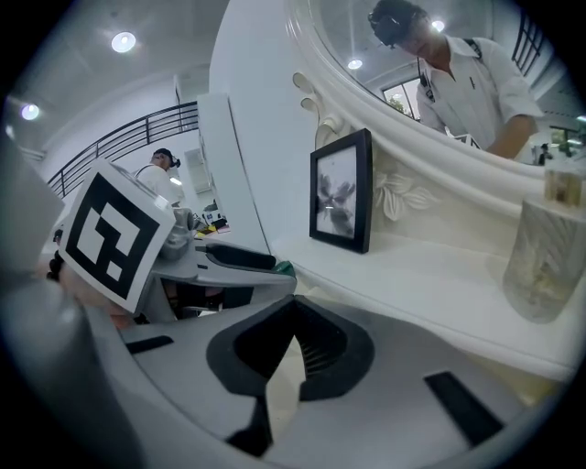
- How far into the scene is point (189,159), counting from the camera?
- Around 244.2 cm
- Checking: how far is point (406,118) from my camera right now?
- Around 10.4 cm
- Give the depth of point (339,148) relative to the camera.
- Around 17.8 cm
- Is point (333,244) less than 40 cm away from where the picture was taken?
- Yep
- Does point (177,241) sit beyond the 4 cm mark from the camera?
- Yep
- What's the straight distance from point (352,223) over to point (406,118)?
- Around 14.3 cm
